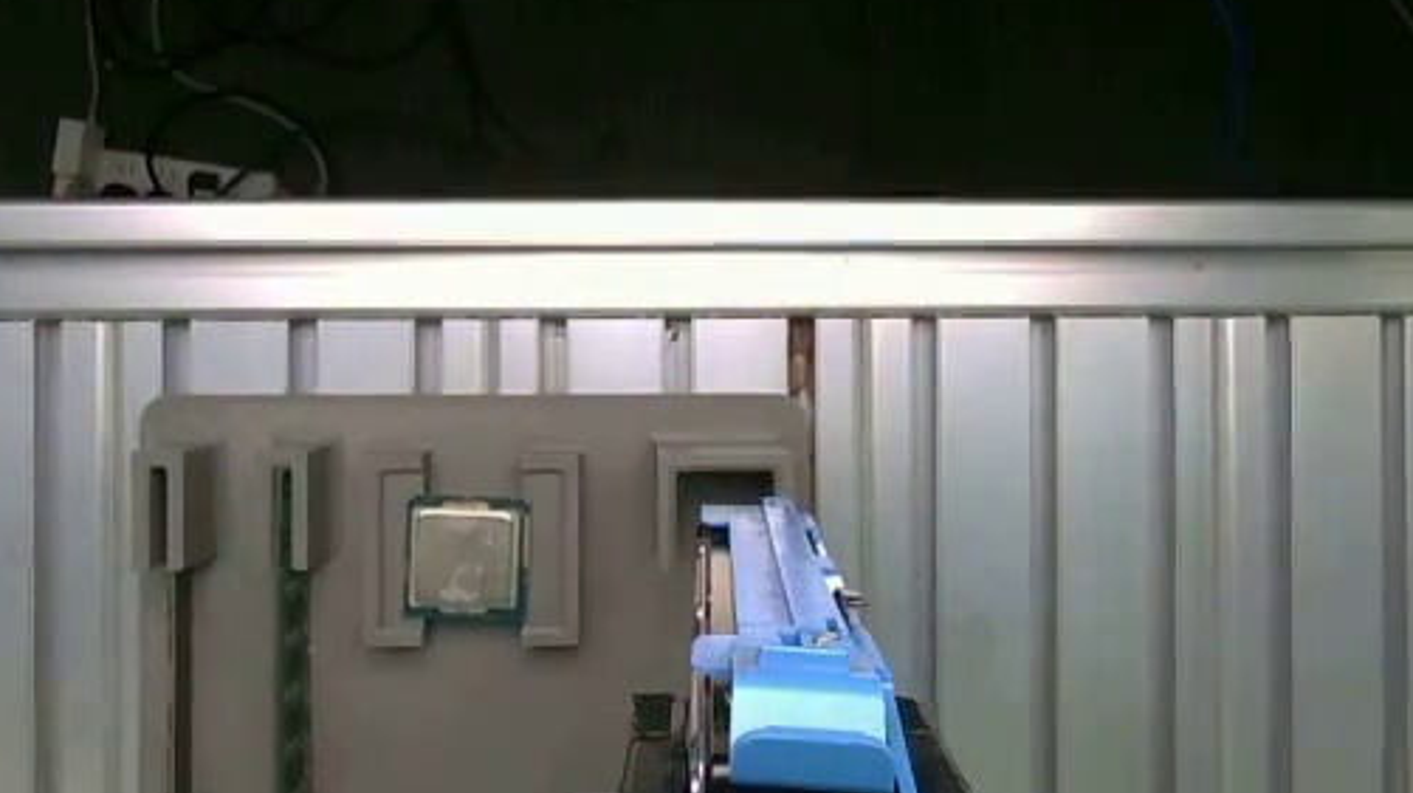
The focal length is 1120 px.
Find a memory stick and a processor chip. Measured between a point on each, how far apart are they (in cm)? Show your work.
Memory stick: pixel (289, 664), depth ≈ 32.9 cm
Processor chip: pixel (469, 563), depth ≈ 33.5 cm
Offset across the image ≈ 6.0 cm
Depth offset = 33.5 - 32.9 = 0.6 cm
Distance = √(offset across the image² + depth offset²) = √(6.0² + 0.6²) = 6.0 cm
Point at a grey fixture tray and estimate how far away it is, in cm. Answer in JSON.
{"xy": [599, 706], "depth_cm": 34.8}
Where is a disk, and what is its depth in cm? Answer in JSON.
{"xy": [791, 749], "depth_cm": 12.0}
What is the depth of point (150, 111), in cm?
117.4
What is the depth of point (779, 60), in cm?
119.8
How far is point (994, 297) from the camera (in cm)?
36.6
